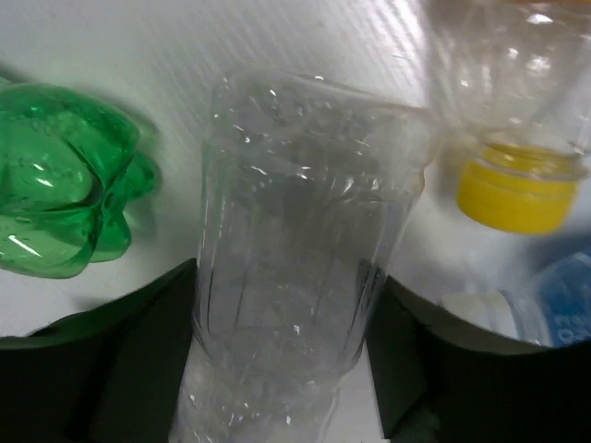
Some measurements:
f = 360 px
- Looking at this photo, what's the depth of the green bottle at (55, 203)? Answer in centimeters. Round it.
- The green bottle at (55, 203) is at a depth of 10cm.
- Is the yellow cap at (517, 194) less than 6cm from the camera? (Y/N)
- N
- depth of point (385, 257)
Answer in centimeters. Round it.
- Along the camera's viewing axis, point (385, 257) is 15cm out.
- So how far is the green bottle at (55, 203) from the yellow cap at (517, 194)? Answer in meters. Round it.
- From the green bottle at (55, 203) to the yellow cap at (517, 194) it is 0.13m.
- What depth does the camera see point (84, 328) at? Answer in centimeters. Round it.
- Measured from the camera, point (84, 328) is 8cm away.
